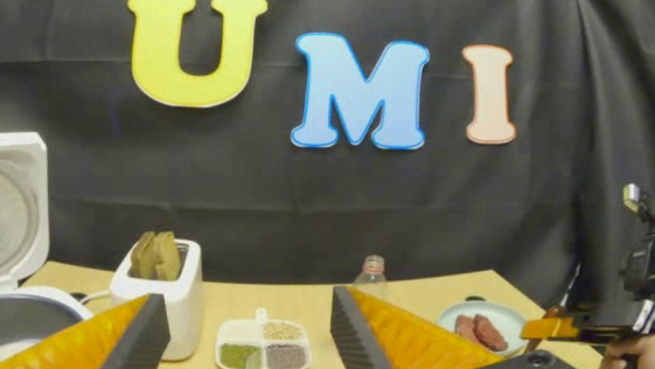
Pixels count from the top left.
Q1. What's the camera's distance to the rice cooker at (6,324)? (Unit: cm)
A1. 37.8

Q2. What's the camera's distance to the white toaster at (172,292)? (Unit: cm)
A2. 53.7

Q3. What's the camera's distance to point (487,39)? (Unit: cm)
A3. 98.3

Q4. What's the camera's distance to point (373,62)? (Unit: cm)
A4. 93.3

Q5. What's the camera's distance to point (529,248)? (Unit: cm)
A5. 111.4

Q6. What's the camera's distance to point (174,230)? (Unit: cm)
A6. 92.1

